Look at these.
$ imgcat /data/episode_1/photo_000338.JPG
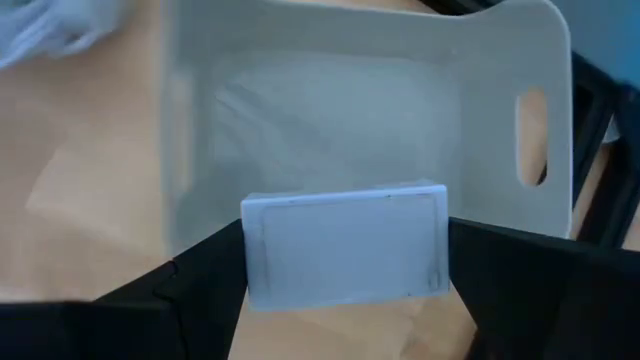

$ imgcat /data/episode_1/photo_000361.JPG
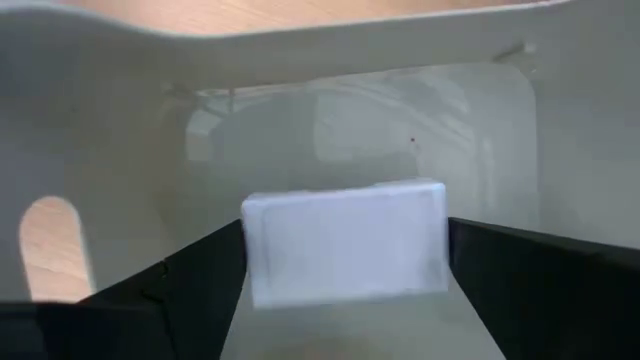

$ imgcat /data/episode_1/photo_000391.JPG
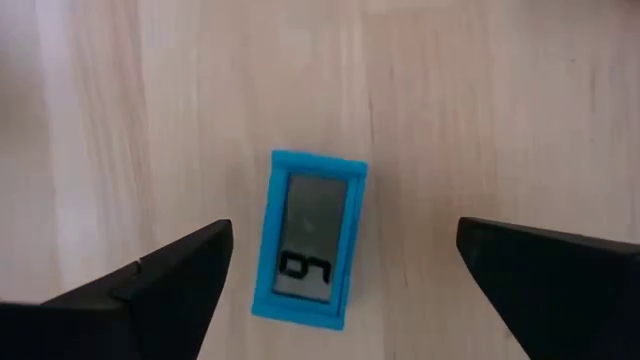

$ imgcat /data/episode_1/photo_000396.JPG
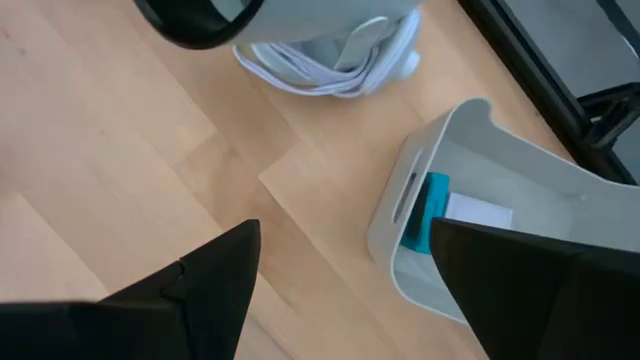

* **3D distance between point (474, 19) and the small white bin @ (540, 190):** 17.0 cm
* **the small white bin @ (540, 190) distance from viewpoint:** 30.0 cm
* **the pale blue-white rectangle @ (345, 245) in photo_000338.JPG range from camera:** 9.7 cm
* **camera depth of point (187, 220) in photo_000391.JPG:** 13.8 cm
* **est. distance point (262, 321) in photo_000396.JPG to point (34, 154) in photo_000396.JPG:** 21.5 cm
